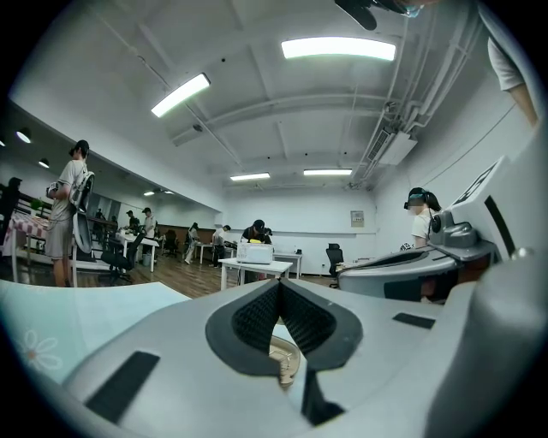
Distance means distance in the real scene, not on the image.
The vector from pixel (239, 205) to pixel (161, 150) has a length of 3.0 m.
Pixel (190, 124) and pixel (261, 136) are 1.7 m apart.
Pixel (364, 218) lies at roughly 3.7 m from the camera.
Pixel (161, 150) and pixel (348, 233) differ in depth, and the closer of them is pixel (161, 150).
